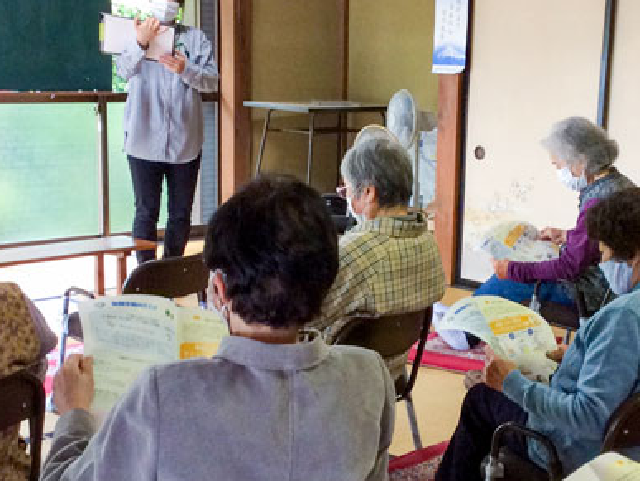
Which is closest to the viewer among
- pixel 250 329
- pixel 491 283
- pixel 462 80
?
pixel 250 329

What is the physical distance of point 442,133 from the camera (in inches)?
248

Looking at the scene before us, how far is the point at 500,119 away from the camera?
6018mm

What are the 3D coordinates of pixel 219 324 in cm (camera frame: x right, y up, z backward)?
(-21, -18, -225)

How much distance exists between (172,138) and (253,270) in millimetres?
4093

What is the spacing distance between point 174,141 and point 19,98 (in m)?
1.30

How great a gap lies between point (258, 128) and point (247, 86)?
0.31 meters

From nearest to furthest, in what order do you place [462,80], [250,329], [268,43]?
[250,329]
[462,80]
[268,43]

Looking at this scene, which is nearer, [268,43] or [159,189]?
[159,189]

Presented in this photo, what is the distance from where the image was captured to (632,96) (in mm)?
5415

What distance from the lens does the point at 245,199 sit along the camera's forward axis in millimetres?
1689

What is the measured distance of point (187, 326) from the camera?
2225mm

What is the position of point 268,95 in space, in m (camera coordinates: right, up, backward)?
(-0.36, 1.02, -7.61)

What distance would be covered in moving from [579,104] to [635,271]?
3.13m

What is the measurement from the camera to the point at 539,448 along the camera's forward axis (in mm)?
2724

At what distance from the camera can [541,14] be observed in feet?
18.9

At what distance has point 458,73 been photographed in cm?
614

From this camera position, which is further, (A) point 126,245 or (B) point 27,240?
(B) point 27,240

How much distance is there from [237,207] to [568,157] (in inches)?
113

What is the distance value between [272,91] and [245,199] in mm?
6024

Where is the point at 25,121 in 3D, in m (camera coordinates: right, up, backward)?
(-1.75, 0.71, -6.52)

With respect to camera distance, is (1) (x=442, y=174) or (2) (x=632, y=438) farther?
(1) (x=442, y=174)

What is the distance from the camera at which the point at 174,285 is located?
364 cm
